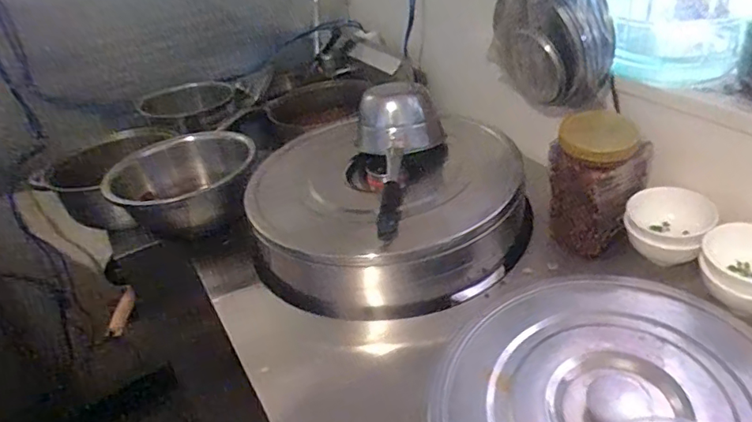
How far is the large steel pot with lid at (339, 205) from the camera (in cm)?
83.0
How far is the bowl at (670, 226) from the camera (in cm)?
74.7
